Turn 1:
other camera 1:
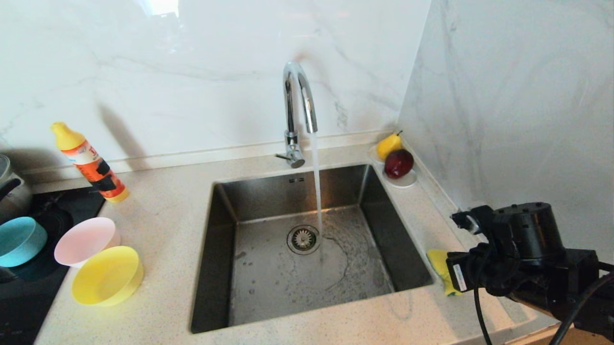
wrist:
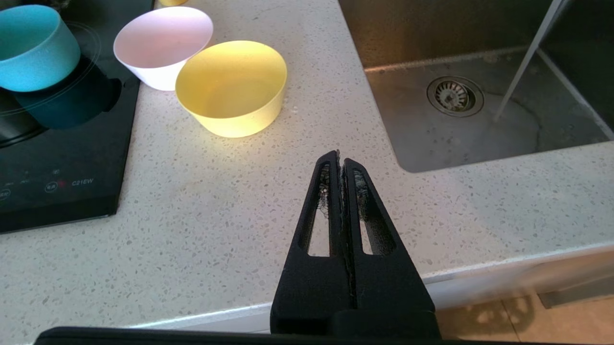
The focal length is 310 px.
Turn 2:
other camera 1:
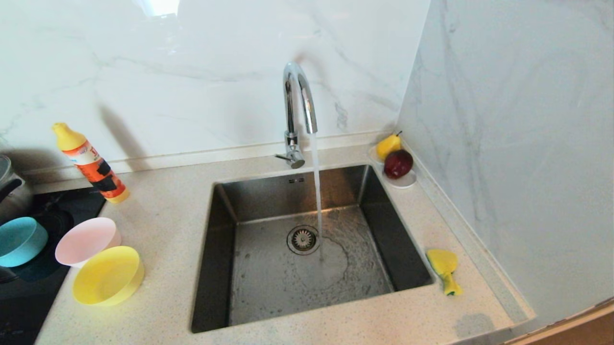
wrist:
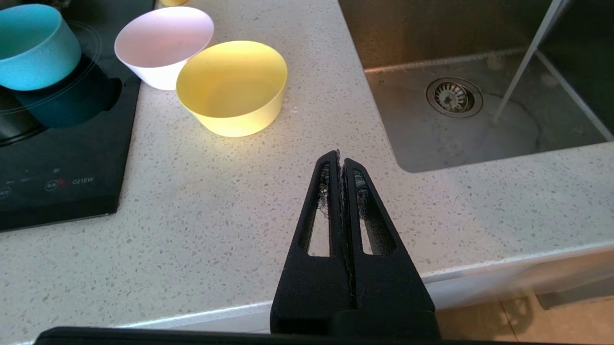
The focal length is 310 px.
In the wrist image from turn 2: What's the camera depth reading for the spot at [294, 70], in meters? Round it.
0.41 metres

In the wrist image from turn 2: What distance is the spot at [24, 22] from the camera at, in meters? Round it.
0.40 metres

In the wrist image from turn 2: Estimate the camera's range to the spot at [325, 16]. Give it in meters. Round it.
0.47 metres

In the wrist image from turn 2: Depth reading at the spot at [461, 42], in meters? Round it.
0.68 metres

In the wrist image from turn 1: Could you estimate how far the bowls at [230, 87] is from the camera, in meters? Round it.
0.39 metres

